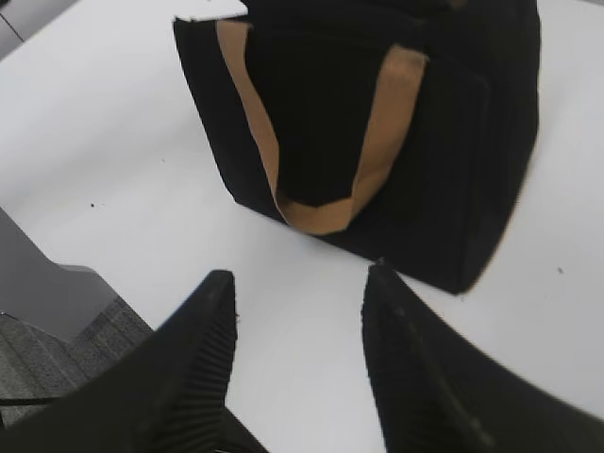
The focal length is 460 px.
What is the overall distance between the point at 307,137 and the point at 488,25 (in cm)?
14.4

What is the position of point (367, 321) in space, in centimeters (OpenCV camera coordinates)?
(1.6, 2.8, 11.4)

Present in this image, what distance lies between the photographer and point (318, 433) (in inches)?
13.84

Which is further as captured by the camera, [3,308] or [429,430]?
[3,308]

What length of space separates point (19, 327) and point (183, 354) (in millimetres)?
1694

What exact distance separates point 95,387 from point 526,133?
0.361m

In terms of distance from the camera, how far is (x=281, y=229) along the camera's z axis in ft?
1.513

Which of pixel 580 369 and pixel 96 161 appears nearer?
pixel 580 369

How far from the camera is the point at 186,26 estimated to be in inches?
13.84

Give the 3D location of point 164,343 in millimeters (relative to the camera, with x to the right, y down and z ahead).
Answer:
(-25, 24, 83)

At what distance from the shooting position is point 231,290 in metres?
0.113

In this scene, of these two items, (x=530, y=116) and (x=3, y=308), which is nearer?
(x=530, y=116)

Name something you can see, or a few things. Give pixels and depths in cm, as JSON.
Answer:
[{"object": "bag", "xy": [377, 94], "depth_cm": 28.5}]

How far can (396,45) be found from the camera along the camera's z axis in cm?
26.8

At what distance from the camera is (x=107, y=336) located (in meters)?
1.381

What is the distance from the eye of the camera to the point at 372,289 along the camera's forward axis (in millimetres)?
107

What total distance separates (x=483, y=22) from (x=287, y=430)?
313 millimetres

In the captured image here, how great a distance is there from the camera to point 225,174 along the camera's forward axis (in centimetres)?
46.5
